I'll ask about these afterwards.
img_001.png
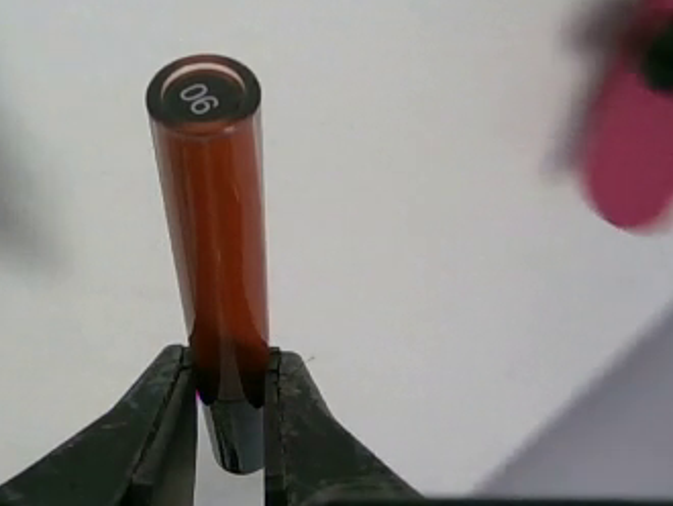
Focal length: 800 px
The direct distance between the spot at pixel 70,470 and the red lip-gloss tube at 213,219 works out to 3.6 centimeters.
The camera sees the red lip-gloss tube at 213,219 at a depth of 10.2 centimeters.
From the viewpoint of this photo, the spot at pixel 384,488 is 8.2 centimeters away.
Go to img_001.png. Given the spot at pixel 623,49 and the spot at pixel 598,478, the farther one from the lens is the spot at pixel 598,478.
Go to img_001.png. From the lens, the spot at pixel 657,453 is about 75.4 centimeters away.
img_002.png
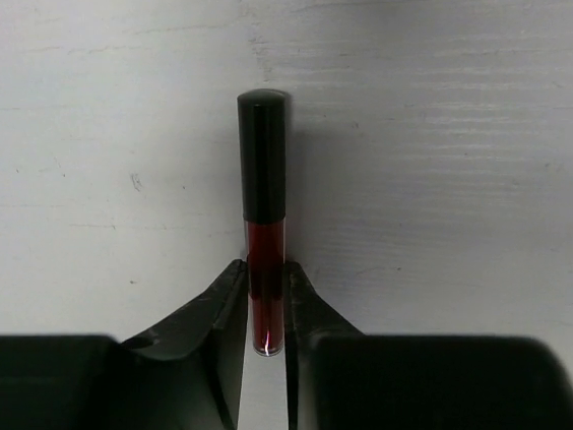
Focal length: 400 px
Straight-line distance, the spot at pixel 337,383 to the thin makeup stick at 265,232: 9.9 centimeters.
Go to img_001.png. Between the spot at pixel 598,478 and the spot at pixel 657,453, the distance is 5.7 centimeters.
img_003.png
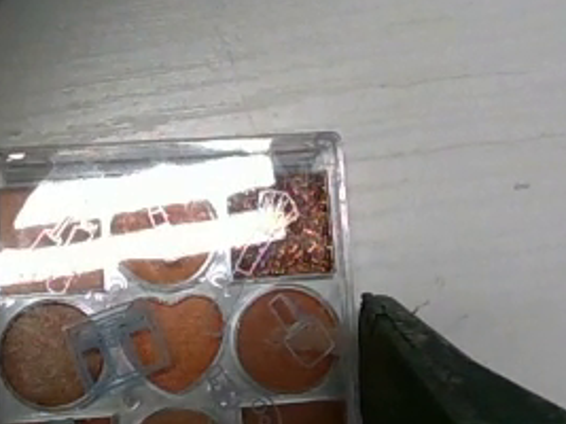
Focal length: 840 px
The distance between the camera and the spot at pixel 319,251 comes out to 14.8 centimeters.
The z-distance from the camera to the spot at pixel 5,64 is 15.0 centimeters.
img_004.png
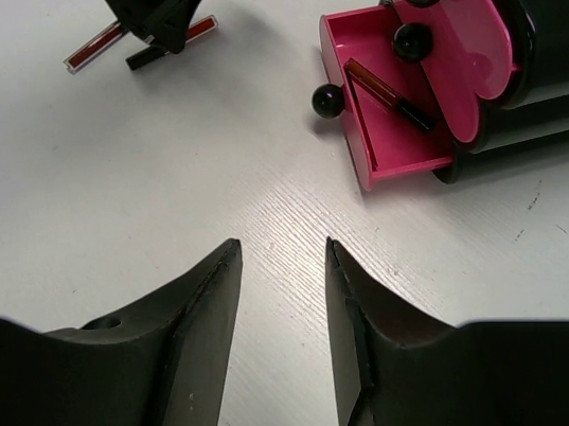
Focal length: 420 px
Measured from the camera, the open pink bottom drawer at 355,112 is 34.2 centimeters away.
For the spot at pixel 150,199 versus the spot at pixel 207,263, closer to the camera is the spot at pixel 207,263.
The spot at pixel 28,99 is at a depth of 42.9 centimeters.
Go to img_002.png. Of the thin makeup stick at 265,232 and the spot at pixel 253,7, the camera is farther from the thin makeup stick at 265,232.
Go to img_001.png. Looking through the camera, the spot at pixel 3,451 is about 26.2 centimeters away.
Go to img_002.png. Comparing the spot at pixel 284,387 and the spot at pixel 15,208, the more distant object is the spot at pixel 284,387.
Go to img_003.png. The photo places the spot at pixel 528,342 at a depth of 16.1 centimeters.
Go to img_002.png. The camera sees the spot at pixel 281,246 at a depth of 13.8 centimeters.
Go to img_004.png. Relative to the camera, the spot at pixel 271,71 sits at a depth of 42.3 centimeters.
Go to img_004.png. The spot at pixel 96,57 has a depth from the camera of 44.1 centimeters.
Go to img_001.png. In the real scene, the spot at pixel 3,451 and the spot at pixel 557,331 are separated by 41.2 centimeters, point to point.
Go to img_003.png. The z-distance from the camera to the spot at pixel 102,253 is 14.1 centimeters.
